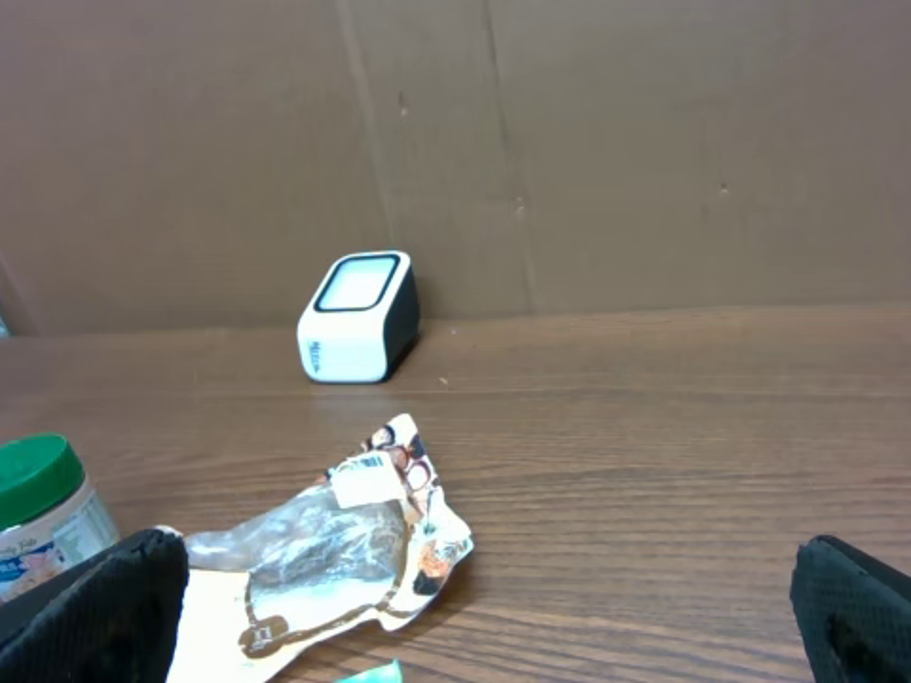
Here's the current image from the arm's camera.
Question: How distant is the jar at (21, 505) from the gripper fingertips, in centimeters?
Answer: Approximately 36.7 cm.

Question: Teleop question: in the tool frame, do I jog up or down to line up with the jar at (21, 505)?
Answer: Down.

